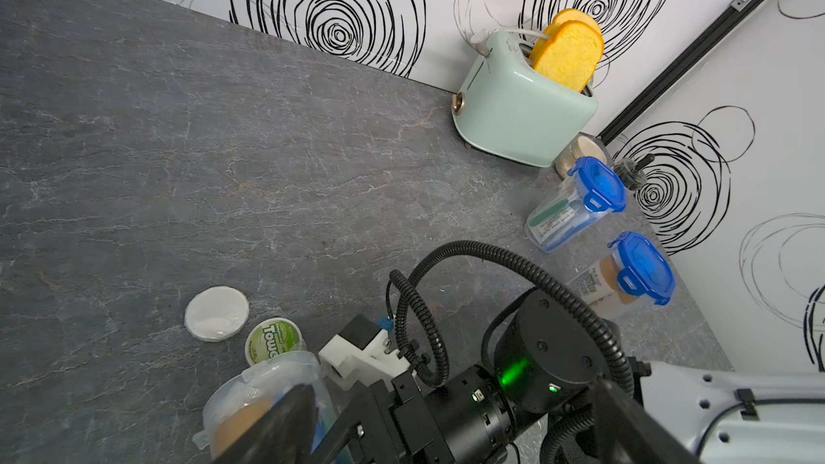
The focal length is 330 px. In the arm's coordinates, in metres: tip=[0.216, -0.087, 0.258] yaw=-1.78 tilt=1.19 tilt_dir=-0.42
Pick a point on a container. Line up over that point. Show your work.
Container: pixel (590, 195)
Where the gripper would land: (340, 443)
Error right in the picture ~ 0.280 m
Error up in the picture ~ 0.276 m
Picture right, in the arm's axes = (cos(yaw), sin(yaw)) = (cos(-1.78), sin(-1.78)) = (-0.208, -0.978)
Picture up, in the arm's axes = (-sin(yaw), cos(yaw)) = (0.978, -0.208)
Move = error right * picture right + error up * picture up = 0.280 * (-0.208, -0.978) + 0.276 * (0.978, -0.208) = (0.212, -0.331) m
Goal = tip + move = (0.216, -0.087) + (0.212, -0.331) = (0.428, -0.418) m
Length of the move = sqrt(0.212**2 + (-0.331)**2) = 0.393 m
Lined up before the move (within 0.02 m)? 0.393 >= 0.02, so no
